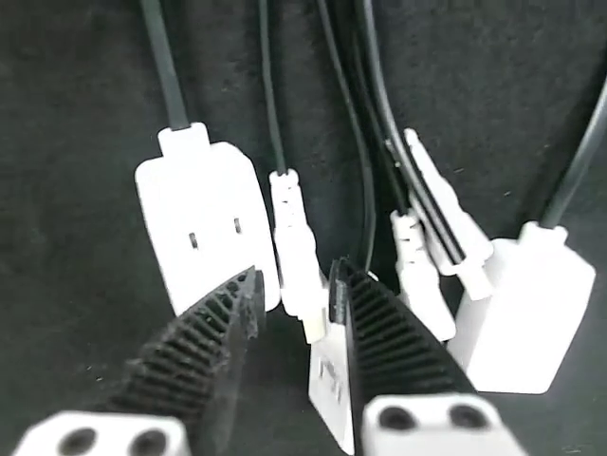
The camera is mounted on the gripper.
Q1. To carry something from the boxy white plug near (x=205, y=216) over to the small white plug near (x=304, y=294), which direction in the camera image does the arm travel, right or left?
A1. Right

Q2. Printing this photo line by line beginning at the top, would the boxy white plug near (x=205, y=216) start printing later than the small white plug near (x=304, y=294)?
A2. No

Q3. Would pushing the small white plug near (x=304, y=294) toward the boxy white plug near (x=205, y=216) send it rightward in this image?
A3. No

